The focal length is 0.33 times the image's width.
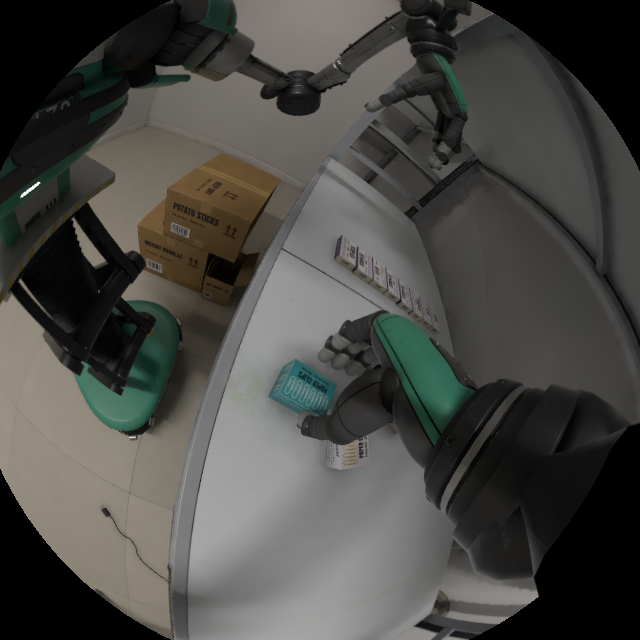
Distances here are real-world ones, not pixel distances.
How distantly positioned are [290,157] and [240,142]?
657 mm

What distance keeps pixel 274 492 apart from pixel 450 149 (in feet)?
1.457

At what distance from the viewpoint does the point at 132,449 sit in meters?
0.556

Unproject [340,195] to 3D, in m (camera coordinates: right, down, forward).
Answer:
(0.057, -0.349, 0.524)

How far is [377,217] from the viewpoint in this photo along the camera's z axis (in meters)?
0.602

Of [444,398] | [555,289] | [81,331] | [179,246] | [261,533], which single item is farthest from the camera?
[179,246]

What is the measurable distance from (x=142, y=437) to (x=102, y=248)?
0.856 m

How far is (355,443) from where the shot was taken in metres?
0.189

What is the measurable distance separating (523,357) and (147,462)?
140.0cm

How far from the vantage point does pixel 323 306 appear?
0.292 meters

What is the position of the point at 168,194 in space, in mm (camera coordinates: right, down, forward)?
(-590, -489, 577)

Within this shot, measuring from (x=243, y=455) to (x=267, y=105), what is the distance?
2742 mm

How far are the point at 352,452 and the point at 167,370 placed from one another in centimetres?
75.4

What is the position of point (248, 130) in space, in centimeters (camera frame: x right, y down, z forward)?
(-81.0, -214.7, 163.3)

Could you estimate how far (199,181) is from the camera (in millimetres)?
656

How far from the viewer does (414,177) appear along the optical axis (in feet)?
3.938

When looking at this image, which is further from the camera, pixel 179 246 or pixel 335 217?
pixel 179 246

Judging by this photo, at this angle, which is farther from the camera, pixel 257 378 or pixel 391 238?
pixel 391 238

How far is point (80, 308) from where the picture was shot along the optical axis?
252 millimetres

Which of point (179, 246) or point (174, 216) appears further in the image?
point (179, 246)

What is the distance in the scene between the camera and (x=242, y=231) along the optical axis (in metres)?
0.749

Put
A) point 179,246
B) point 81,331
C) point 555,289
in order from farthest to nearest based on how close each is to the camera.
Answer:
point 179,246 > point 555,289 > point 81,331

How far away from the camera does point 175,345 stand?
0.690 meters
